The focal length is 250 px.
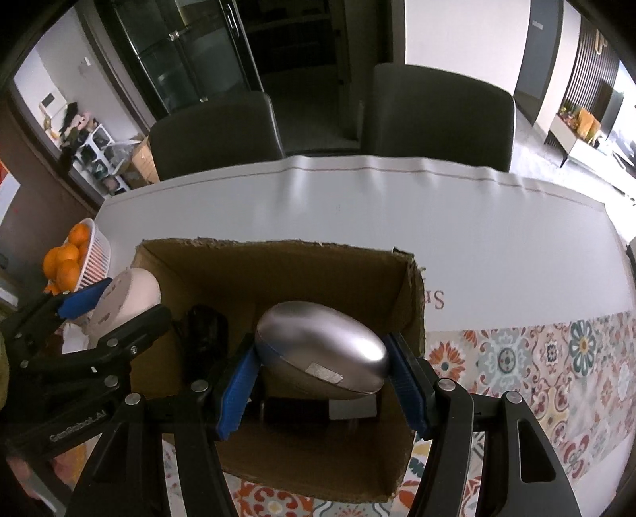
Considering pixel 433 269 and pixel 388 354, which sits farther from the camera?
pixel 433 269

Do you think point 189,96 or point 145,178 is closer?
point 189,96

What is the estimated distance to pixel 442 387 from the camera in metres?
0.071

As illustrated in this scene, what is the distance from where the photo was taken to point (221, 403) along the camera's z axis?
6.7 centimetres

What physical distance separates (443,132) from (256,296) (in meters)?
0.537

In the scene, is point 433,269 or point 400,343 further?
point 433,269

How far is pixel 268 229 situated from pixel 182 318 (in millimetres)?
181

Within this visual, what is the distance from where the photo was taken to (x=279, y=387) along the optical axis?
9.65 inches

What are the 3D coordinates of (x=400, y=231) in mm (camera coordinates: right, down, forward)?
(109, -59, 324)

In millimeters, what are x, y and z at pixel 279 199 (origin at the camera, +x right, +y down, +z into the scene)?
(-68, -119, 377)

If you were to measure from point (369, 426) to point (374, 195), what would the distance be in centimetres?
31.0

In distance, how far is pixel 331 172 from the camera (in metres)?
0.388

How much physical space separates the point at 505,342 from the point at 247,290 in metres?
0.319

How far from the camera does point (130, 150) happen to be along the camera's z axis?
1066mm

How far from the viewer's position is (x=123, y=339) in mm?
90

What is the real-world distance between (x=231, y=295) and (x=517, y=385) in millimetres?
379

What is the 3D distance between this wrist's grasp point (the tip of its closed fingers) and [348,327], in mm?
39

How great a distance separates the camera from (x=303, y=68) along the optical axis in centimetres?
219.4

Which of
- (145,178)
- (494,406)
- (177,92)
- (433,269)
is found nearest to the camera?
(494,406)

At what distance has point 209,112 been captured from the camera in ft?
1.279

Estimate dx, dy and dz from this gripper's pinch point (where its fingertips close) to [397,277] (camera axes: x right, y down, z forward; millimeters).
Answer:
(51, -34, 35)

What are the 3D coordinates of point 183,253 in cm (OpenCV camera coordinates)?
(-11.8, -1.7, 18.5)

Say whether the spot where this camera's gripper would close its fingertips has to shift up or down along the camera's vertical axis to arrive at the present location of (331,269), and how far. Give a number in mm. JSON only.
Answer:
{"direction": "up", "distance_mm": 40}

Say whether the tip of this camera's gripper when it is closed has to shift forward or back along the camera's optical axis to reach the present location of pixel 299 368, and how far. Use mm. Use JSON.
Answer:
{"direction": "back", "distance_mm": 38}

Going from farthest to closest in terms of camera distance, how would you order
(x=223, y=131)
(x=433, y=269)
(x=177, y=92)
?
(x=177, y=92) → (x=223, y=131) → (x=433, y=269)

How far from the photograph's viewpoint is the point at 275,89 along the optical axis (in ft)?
6.598

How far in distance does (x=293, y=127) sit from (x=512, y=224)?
172.1cm
